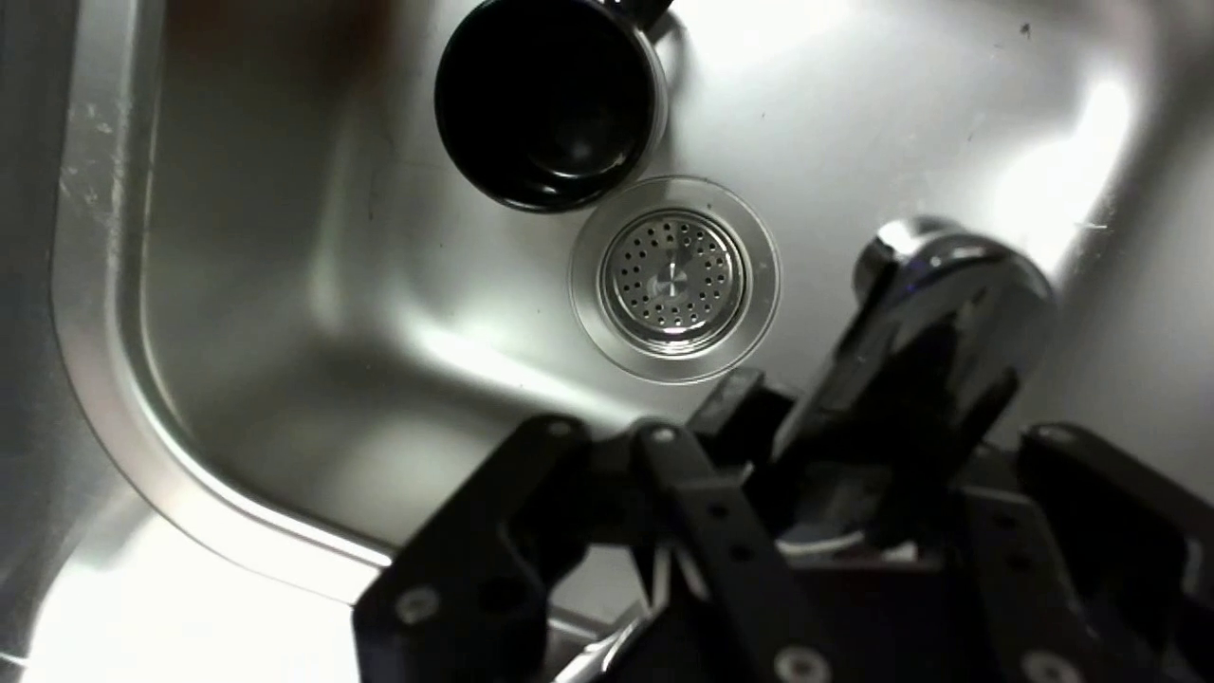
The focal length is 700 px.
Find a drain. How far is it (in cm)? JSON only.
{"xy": [671, 273], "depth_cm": 39.3}
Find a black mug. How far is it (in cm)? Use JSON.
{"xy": [550, 83], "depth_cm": 35.4}
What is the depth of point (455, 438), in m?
0.395
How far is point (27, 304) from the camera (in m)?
0.289
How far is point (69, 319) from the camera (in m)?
0.277
